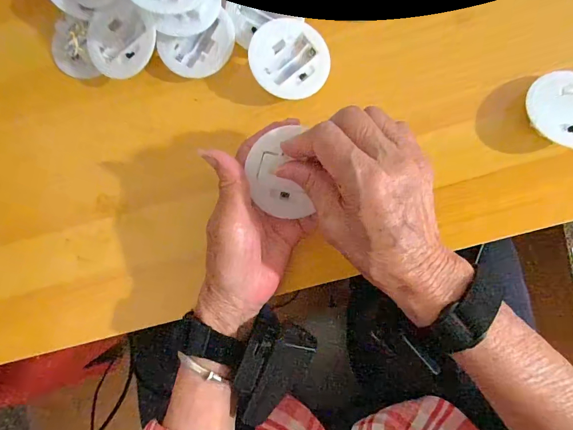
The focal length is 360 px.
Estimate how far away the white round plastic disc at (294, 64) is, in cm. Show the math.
Endpoints: (248, 59), (330, 59)
Physical span ~ 6.9 cm
Span in the image = 330 - 248 = 82 px
Depth = focal length * physical span / span in the image = 360 * 6.9 / 82 = 30.3 cm
